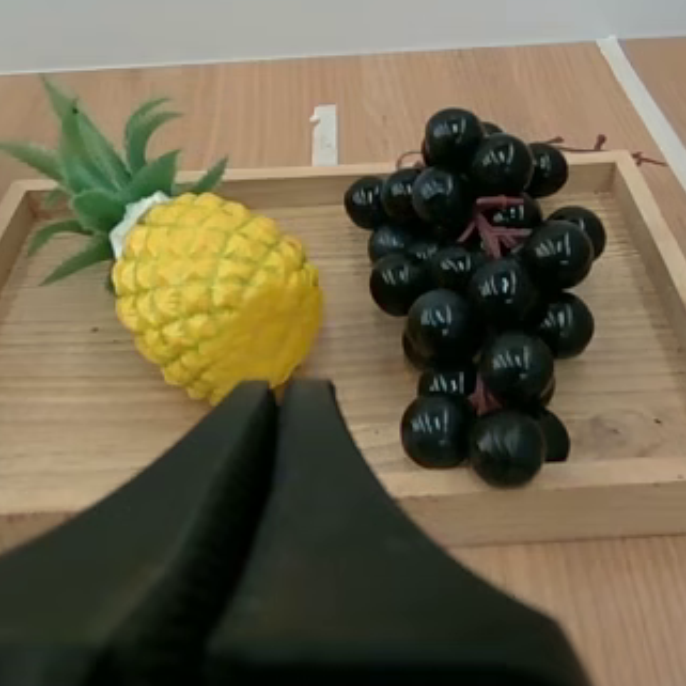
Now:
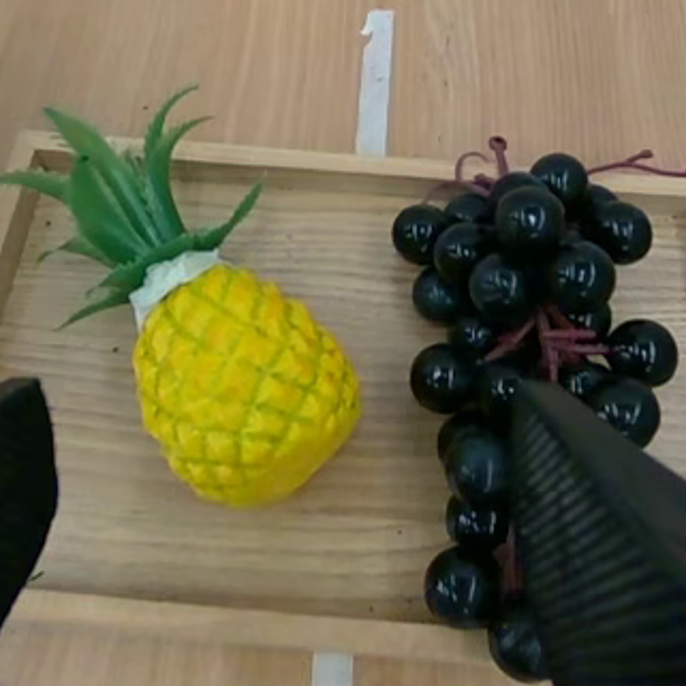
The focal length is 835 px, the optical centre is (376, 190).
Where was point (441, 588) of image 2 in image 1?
[416, 426]
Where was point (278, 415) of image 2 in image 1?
[246, 262]
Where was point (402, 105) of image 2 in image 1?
[350, 158]
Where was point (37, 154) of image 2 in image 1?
[27, 195]
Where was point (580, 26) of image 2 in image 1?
[494, 98]
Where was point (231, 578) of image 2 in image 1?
hidden
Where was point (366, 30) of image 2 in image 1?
[314, 118]
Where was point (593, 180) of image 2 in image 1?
hidden
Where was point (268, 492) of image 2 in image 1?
[240, 357]
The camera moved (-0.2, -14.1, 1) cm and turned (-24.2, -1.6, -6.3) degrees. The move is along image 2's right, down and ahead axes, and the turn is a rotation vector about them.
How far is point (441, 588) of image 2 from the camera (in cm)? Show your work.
Same point in image 1: (416, 426)
Lens distortion: small
Without the rotation = (416, 426) rotated by (24.2, 1.6, 6.3) degrees = (432, 71)
Disparity in y = 71 − 588 = -517 px
Pixels from centre = 71 − 190 = -119 px
Depth = (focal length × move down − pixels from centre × move ahead) ÷ disparity = (835 × (-14.1) − (-119) × 1) ÷ (-517) = (-11773.5 − (-119)) ÷ (-517) = -11654.5 ÷ (-517) = 22.5 cm
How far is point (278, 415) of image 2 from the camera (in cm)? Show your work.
Same point in image 1: (246, 262)
Lens distortion: small
Without the rotation = (246, 262) rotated by (24.2, 1.6, 6.3) degrees = (276, -116)
Disparity in y = -116 − 415 = -531 px
Pixels from centre = -116 − 190 = -306 px
Depth = (focal length × move down − pixels from centre × move ahead) ÷ disparity = (835 × (-14.1) − (-306) × 1) ÷ (-531) = (-11773.5 − (-306)) ÷ (-531) = -11467.5 ÷ (-531) = 21.6 cm
